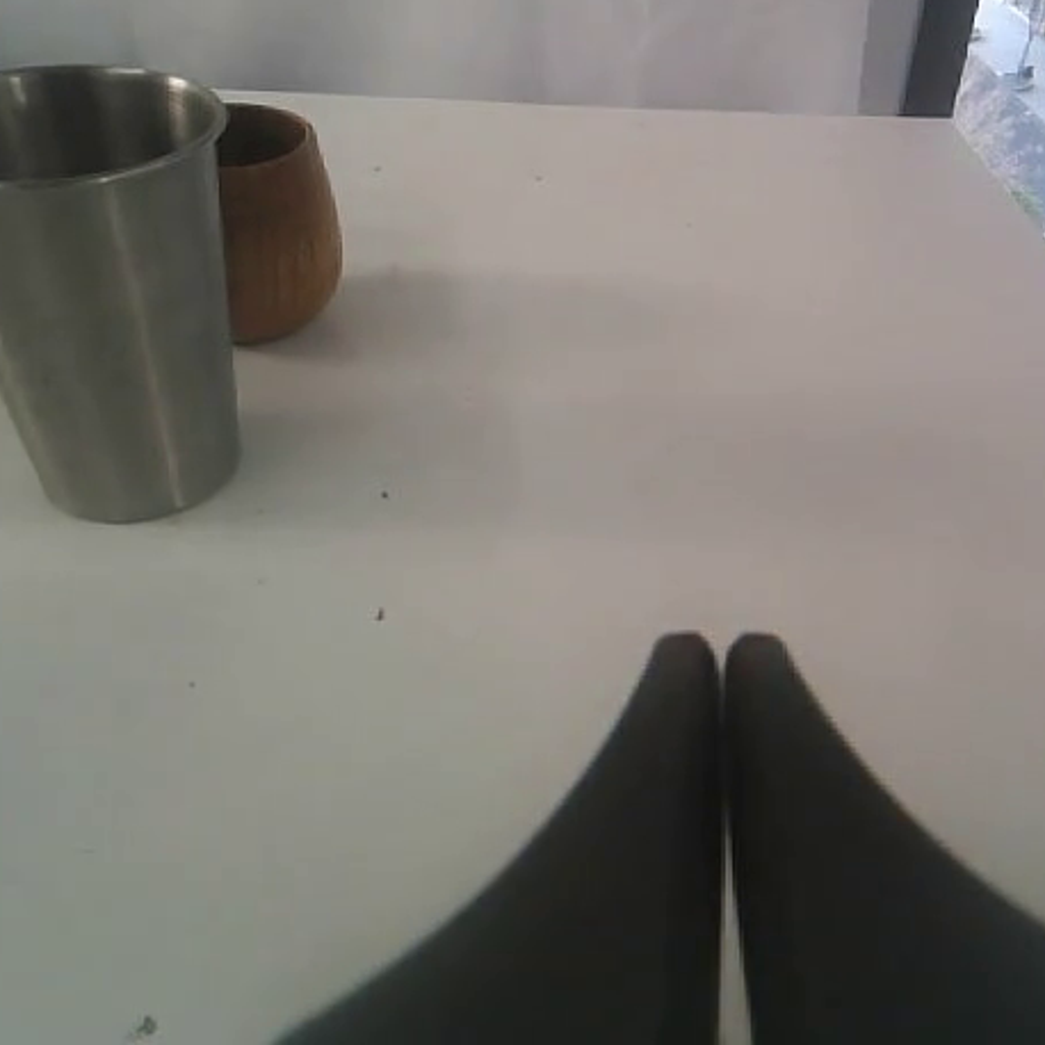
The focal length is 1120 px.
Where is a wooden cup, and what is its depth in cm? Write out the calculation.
Position in the image: (279, 220)
Edges: (271, 109), (290, 334)
Apparent size = sqrt((290 - 271)^2 + (334 - 109)^2) = 226 px
Actual size: about 9.4 cm
Distance = focal length * actual size / apparent size = 1120 * 9.4 / 226 = 46.6 cm
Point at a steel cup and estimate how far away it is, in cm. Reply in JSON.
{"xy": [106, 293], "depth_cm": 33.3}
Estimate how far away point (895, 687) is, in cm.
36.3
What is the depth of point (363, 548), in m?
0.391
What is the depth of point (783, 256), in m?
0.619
